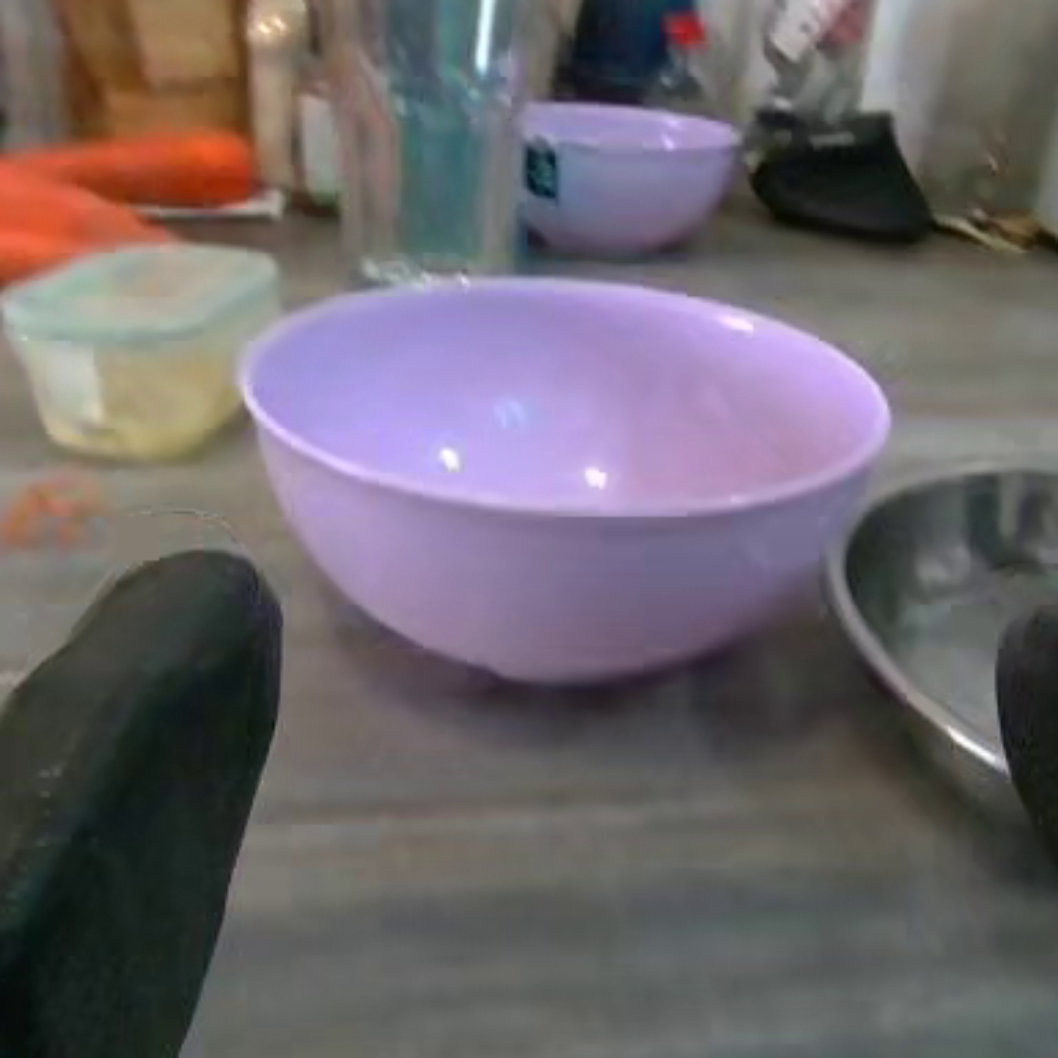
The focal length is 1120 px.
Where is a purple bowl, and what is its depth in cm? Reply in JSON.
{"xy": [561, 465], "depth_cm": 30.6}
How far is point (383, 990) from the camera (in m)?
0.18
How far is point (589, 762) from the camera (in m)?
0.23
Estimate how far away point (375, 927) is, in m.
0.19
